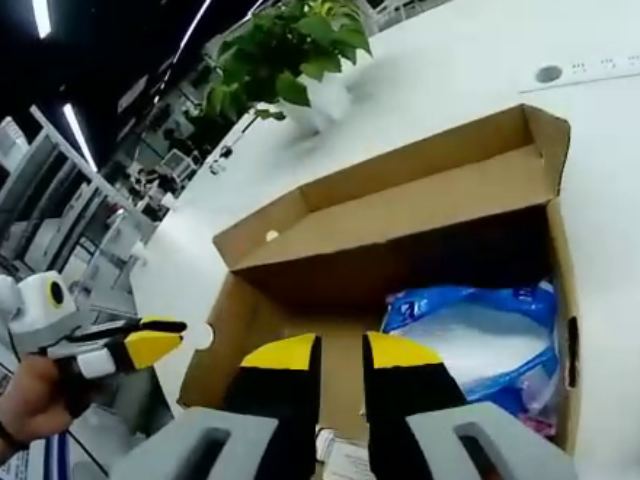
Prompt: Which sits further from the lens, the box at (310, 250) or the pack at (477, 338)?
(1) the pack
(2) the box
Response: (2)

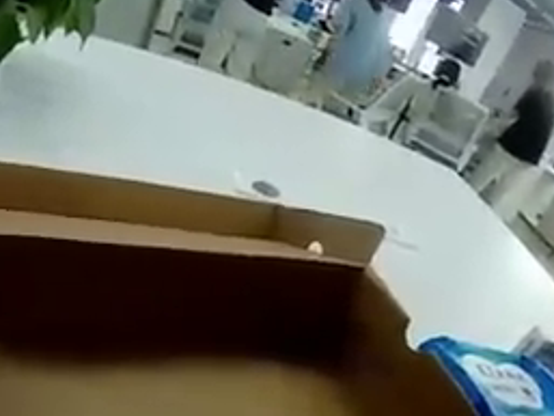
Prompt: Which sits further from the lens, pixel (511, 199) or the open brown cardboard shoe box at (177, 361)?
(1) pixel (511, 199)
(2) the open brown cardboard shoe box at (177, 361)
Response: (1)

